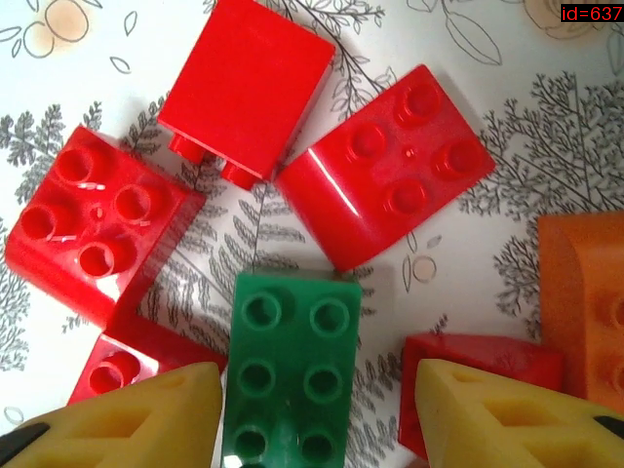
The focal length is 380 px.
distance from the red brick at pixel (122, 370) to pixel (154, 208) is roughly 43 millimetres
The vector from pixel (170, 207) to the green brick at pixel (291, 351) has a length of 46 millimetres.
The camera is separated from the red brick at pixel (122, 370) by 96 millimetres.
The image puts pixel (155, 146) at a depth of 110 millimetres.
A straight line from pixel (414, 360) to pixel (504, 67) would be 88 millimetres long.
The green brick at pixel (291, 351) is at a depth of 94 millimetres.
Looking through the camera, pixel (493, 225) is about 112 millimetres away.
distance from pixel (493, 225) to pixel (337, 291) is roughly 53 millimetres
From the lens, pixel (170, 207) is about 92 millimetres away.
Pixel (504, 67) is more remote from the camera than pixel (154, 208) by 20 millimetres.
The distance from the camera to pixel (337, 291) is 93 millimetres.
